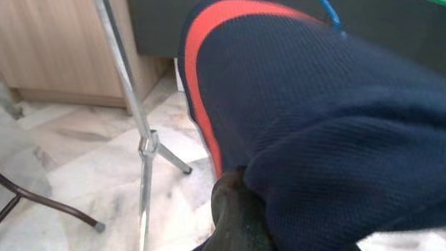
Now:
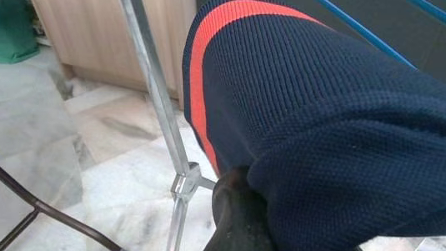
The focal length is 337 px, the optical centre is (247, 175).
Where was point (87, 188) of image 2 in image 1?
[55, 185]
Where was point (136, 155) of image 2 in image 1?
[95, 154]
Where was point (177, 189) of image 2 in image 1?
[144, 148]
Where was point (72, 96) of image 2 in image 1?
[23, 116]
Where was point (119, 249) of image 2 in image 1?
[96, 223]
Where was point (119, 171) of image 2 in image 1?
[82, 168]
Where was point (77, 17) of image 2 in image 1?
[23, 44]
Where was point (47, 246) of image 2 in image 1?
[28, 233]
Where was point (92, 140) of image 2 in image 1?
[51, 148]
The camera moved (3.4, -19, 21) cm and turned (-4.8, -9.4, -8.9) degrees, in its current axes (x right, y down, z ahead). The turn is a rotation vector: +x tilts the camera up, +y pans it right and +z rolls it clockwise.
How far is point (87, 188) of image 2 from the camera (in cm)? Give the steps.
In image 1: (55, 185)
Lens distortion: small
With the camera's turn undone = (55, 185) rotated by (4.8, 9.4, 8.9) degrees = (125, 133)
Shift in y = 133 − 188 = -55 px
Pixels from centre = 133 − 175 = -42 px
Depth = (focal length × move down − pixels from centre × move ahead) ÷ shift = (337 × (-19) − (-42) × 21) ÷ (-55) = (-6403 − (-882)) ÷ (-55) = -5521 ÷ (-55) = 100.4 cm
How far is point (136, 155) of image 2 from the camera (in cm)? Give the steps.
In image 1: (95, 154)
Lens distortion: small
With the camera's turn undone = (95, 154) rotated by (4.8, 9.4, 8.9) degrees = (163, 109)
Shift in y = 109 − 155 = -46 px
Pixels from centre = 109 − 175 = -66 px
Depth = (focal length × move down − pixels from centre × move ahead) ÷ shift = (337 × (-19) − (-66) × 21) ÷ (-46) = (-6403 − (-1386)) ÷ (-46) = -5017 ÷ (-46) = 109.1 cm
